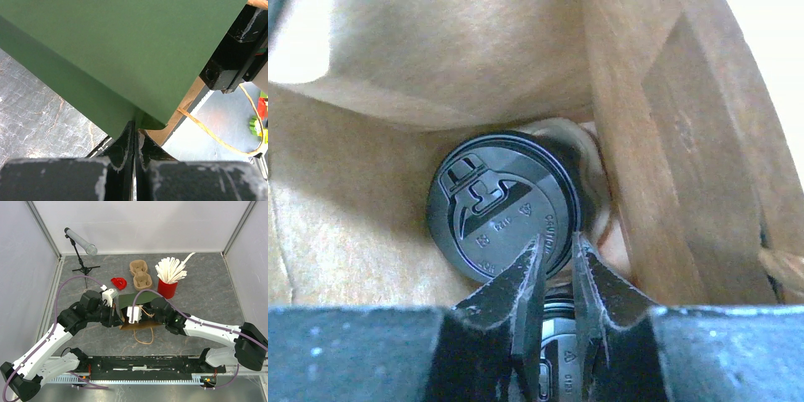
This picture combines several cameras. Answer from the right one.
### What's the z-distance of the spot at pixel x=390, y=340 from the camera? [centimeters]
3.3

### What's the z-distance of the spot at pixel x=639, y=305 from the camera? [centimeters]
7.7

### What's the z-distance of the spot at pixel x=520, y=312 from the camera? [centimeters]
7.4

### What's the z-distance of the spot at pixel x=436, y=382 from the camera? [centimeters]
3.4

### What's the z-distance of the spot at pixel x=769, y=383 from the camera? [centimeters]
2.8

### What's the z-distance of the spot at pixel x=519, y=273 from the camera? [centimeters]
10.1

